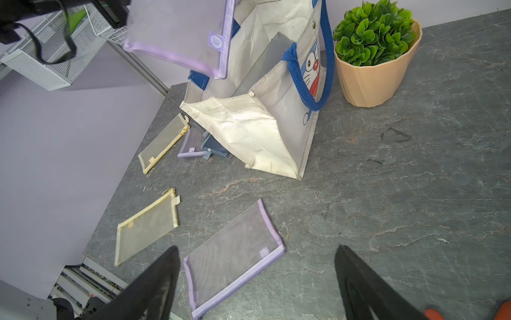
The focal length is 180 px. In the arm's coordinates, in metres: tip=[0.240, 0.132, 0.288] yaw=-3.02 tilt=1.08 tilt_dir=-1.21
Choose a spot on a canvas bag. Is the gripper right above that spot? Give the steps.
Canvas bag: at (249, 132)
Spot straight below the gripper: (322, 272)
Error right in the image ≈ -0.079 m
Error up in the image ≈ 0.207 m
Image right, in the arm's axes = (cos(yaw), sin(yaw)) = (cos(-3.02), sin(-3.02)) = (-0.993, -0.121)
Image up, in the arm's axes = (-sin(yaw), cos(yaw)) = (0.121, -0.993)
Move = error right × image right + error up × image up = -0.079 × (-0.993, -0.121) + 0.207 × (0.121, -0.993) = (0.103, -0.196) m
Target = tip + move = (0.240, 0.132) + (0.103, -0.196) = (0.343, -0.064) m
Distance to move = √(0.103² + (-0.196)²) = 0.221 m
Lined up (within 0.02 m)? 0.221 ≥ 0.02, so no
